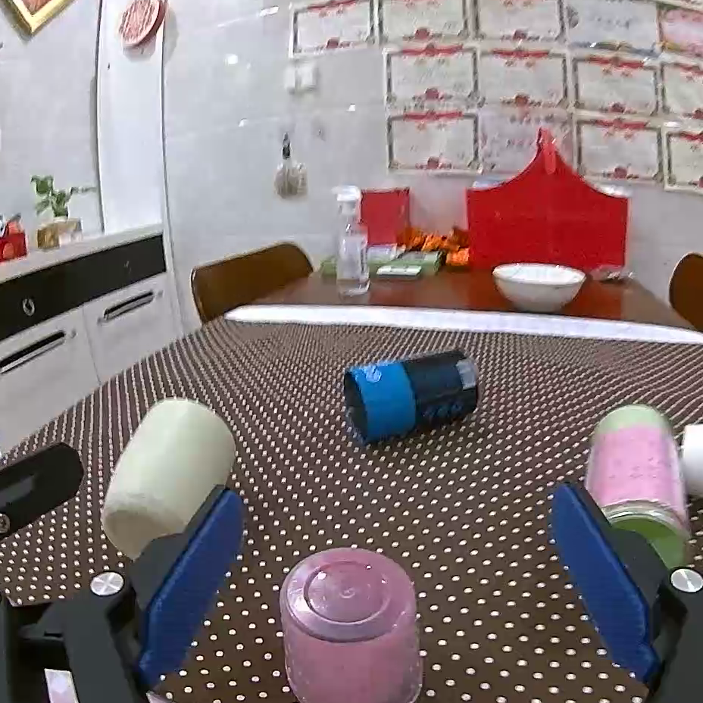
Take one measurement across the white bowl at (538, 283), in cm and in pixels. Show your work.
True size ≈ 15.1 cm
Edges: (496, 286), (580, 289)
Size in the image = √((580 - 496)² + (289 - 286)²) = 84 px
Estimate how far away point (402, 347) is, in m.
0.639
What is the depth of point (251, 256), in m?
1.083
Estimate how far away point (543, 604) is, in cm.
23.5
